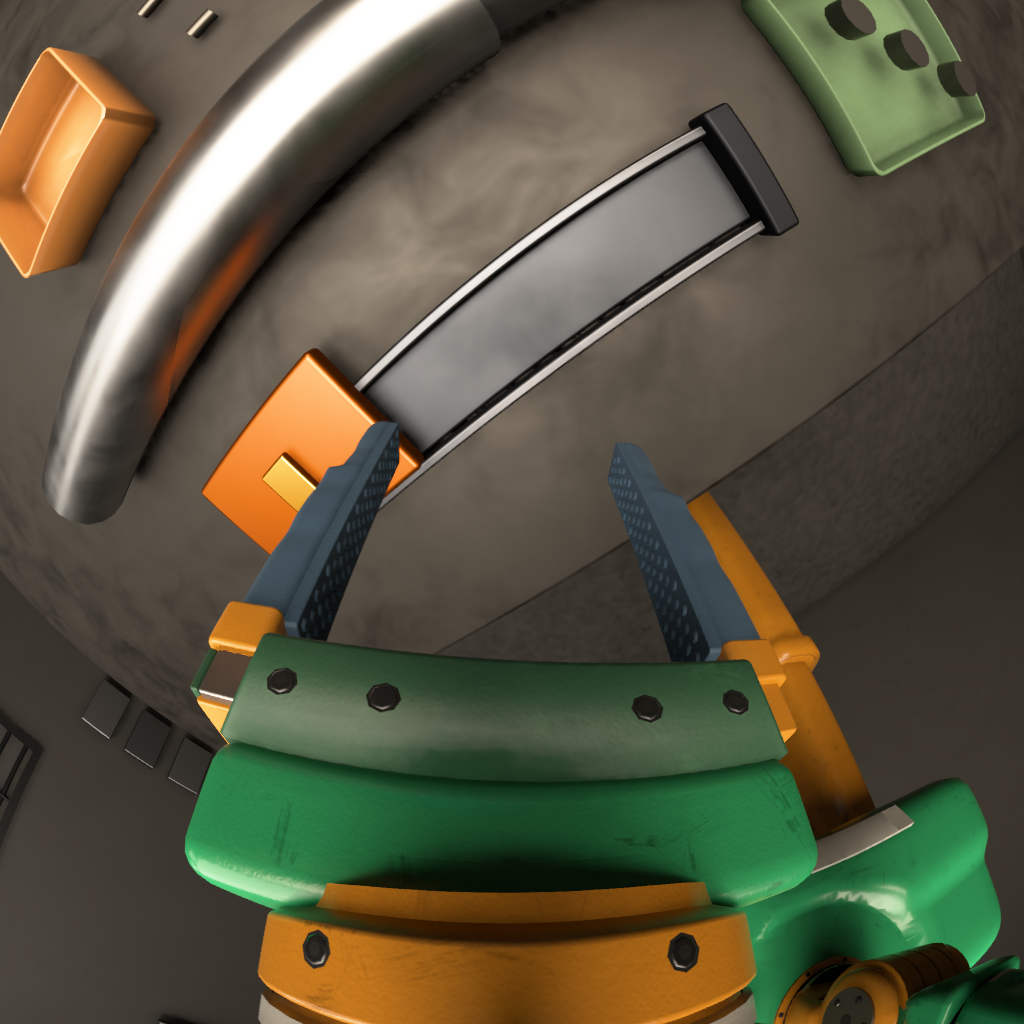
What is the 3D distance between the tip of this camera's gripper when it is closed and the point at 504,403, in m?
0.09

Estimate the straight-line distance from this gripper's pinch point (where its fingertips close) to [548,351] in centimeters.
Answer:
10.2

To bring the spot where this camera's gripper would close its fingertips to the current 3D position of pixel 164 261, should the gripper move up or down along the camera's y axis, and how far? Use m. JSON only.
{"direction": "up", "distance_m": 0.092}

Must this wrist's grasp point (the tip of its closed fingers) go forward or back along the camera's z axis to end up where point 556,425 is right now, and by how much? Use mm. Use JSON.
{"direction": "forward", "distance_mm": 107}

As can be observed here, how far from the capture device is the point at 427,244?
212 millimetres

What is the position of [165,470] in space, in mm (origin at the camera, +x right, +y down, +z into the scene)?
(-277, -33, 281)

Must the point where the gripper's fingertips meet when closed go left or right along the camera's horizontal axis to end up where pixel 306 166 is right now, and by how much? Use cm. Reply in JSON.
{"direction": "left", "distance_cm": 8.7}

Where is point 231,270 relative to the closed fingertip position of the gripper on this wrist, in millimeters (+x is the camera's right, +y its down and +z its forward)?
(-134, -94, -3)

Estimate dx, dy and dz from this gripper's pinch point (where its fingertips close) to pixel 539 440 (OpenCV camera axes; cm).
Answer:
(1.9, -2.2, 11.2)

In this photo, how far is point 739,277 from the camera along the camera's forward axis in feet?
0.72

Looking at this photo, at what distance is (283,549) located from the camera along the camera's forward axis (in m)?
0.09

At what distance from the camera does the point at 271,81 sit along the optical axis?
99 mm

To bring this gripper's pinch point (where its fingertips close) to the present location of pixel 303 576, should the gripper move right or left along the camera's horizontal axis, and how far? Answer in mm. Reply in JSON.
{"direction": "left", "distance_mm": 42}

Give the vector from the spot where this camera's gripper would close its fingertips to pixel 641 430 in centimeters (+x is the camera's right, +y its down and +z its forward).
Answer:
(8.5, -2.9, 10.9)

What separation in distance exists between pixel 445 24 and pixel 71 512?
37.1 cm

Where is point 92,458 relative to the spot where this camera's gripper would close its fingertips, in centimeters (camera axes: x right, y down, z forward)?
(-26.5, -1.1, 2.6)

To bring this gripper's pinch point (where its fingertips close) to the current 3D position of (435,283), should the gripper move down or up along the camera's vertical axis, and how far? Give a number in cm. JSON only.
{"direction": "up", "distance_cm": 10.5}

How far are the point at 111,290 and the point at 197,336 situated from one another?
0.193 feet

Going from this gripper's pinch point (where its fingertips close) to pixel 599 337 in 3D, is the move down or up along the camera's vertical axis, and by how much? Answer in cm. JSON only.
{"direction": "up", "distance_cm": 7.2}

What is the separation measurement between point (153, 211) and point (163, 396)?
0.12 meters
